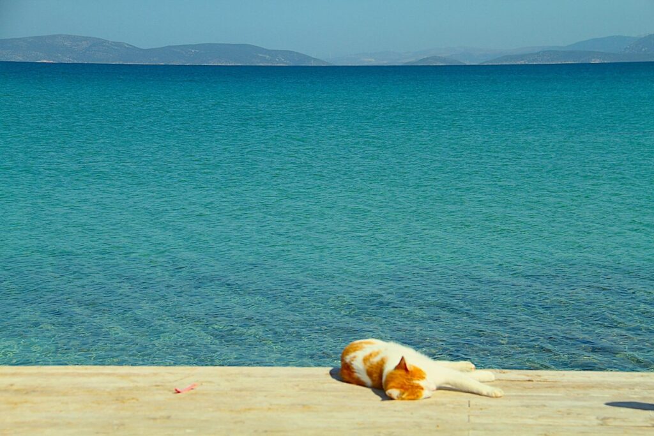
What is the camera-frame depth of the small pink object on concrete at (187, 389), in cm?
690.4
